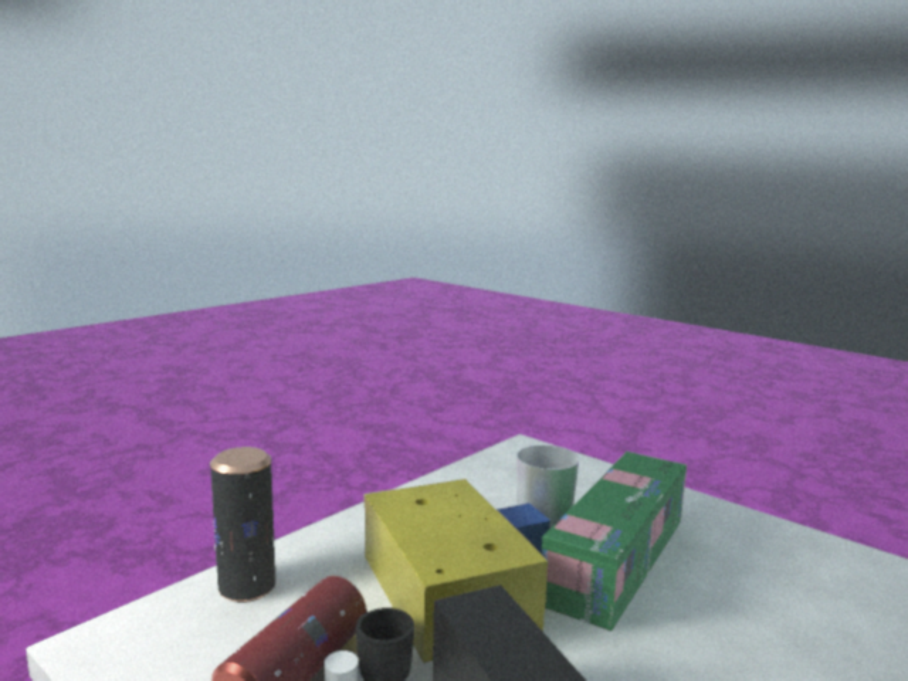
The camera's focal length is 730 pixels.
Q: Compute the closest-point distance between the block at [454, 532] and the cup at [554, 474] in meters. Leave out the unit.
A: 0.058
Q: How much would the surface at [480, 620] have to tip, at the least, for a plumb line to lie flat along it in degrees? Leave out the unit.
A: 90
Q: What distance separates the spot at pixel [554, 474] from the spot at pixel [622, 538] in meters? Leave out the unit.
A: 0.124
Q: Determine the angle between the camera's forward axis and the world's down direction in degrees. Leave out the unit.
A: 76
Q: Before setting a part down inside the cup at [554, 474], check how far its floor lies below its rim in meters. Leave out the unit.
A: 0.081
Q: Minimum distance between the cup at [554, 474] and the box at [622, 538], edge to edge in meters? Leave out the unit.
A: 0.023
